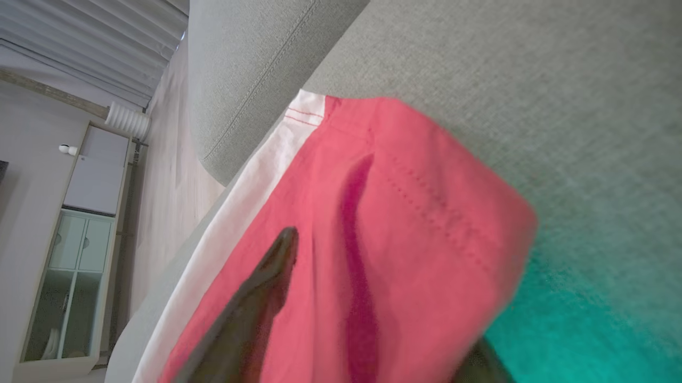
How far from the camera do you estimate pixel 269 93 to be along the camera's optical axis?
0.34 m

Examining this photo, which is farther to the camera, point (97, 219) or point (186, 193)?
point (97, 219)

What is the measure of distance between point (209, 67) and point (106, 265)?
2.06m

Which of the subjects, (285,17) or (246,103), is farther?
(246,103)

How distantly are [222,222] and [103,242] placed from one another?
7.752ft

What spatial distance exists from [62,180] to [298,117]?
3.15m

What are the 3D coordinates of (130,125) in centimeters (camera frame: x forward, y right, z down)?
(264.4, -217.8, -90.1)

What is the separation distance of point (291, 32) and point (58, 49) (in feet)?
13.00

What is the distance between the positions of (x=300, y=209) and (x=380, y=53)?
0.282ft

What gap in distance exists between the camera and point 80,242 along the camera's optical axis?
172.0 cm

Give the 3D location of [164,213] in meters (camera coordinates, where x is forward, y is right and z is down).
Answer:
(1.648, -1.119, 0.000)

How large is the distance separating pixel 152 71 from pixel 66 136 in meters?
1.20

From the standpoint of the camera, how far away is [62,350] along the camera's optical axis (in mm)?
1414

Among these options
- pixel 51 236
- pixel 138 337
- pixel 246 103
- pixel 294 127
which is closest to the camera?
pixel 294 127

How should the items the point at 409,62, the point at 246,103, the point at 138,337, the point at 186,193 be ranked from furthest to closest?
the point at 186,193
the point at 246,103
the point at 138,337
the point at 409,62

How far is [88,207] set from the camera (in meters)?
1.85

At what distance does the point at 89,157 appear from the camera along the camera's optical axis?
6.753ft

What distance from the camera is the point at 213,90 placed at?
37.9cm

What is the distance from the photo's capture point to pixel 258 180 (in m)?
0.14

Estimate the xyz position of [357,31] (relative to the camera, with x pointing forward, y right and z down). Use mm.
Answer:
(153, 10, -107)

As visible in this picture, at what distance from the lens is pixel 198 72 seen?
43.2 cm

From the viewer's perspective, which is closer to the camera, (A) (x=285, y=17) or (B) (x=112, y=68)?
(A) (x=285, y=17)

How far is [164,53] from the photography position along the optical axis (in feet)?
9.56
